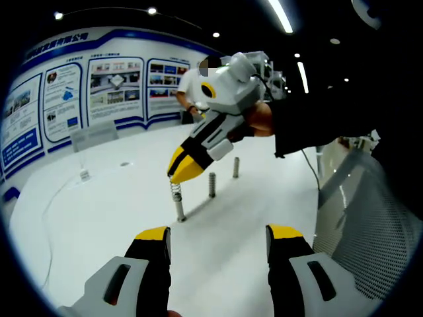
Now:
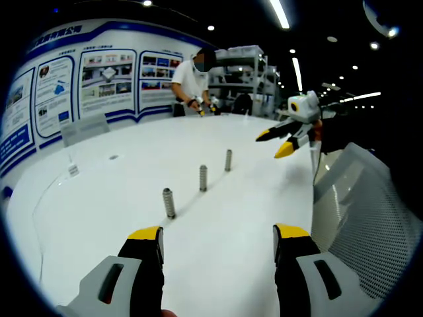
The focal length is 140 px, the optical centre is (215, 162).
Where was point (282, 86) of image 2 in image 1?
[289, 91]
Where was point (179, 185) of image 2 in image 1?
[189, 192]
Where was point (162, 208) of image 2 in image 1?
[173, 213]
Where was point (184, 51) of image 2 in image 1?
[191, 58]
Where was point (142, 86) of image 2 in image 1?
[150, 93]
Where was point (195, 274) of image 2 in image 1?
[202, 273]
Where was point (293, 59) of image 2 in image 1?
[298, 63]
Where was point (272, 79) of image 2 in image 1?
[279, 84]
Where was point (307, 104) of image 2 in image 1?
moved
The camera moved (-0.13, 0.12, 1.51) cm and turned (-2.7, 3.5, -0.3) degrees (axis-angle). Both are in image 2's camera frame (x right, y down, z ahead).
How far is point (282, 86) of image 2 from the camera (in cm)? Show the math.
Same point in image 1: (289, 91)
Lens distortion: too large to triangulate
Depth by eye ≈ 391.3 cm
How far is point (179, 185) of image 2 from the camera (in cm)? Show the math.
Same point in image 1: (189, 192)
Lens distortion: small
With the camera's turn undone = (189, 192) rotated by (2.7, -3.5, 0.3) degrees = (180, 185)
Parallax in x = 180 - 179 = 1 px, too small to triangulate
Depth by eye ≈ 30.5 cm
